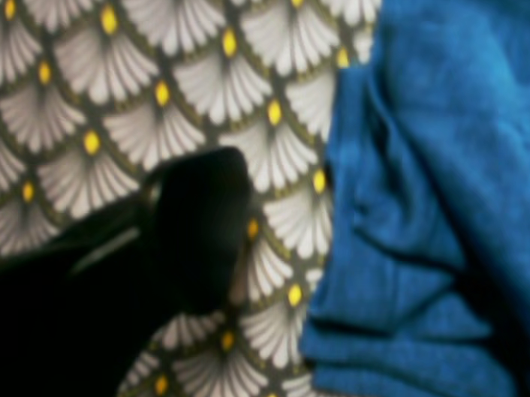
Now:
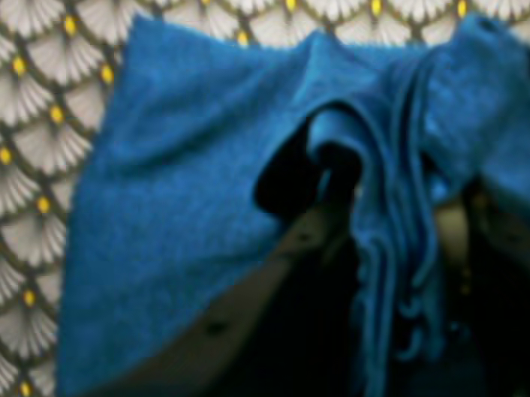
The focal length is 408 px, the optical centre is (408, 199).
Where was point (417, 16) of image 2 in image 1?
out of view
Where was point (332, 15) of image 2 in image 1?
out of view
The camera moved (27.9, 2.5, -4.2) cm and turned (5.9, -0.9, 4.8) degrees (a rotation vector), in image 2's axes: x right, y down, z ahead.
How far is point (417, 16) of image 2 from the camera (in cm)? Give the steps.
Match in image 1: out of view, so can't triangulate
Estimated depth ≈ 17.1 cm
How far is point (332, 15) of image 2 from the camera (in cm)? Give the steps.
Match in image 1: out of view, so can't triangulate
Estimated depth ≈ 17.2 cm
